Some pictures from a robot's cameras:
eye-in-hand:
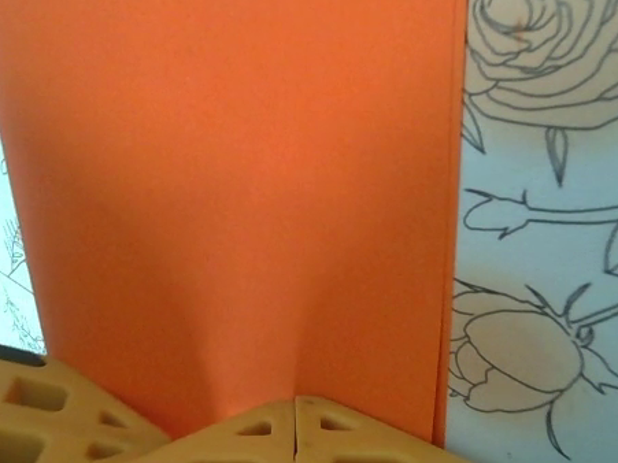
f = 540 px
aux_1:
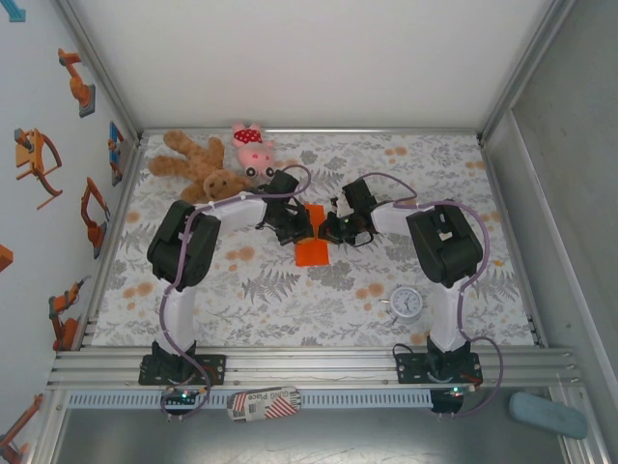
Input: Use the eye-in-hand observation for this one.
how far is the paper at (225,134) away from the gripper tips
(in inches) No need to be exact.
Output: 2 inches
